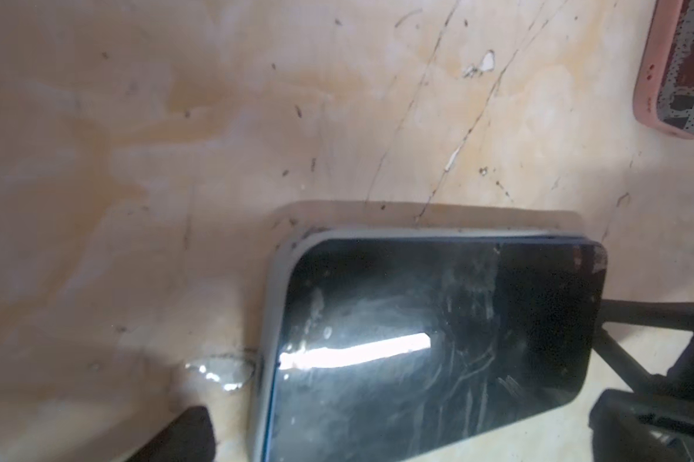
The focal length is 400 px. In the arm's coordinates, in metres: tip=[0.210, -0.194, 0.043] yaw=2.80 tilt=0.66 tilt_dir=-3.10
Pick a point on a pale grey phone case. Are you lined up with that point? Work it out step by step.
Pale grey phone case: pixel (267, 344)
Where the gripper would land if lowered straight down: (348, 378)
Offset right in the image ≈ -0.020 m
Offset up in the image ≈ 0.014 m
Image right, in the arm's axes = (cos(yaw), sin(yaw)) = (cos(2.80), sin(2.80)) = (-0.942, 0.335)
Image up, in the arm's axes = (-sin(yaw), cos(yaw)) = (-0.335, -0.942)
Move = offset right × image right + offset up × image up = -0.020 × (-0.942, 0.335) + 0.014 × (-0.335, -0.942) = (0.014, -0.020) m
Goal = tip + move = (0.210, -0.194) + (0.014, -0.020) = (0.224, -0.214) m
Length of the move = √(0.014² + (-0.020)²) = 0.024 m
Lined up (within 0.02 m)? 0.024 ≥ 0.02, so no
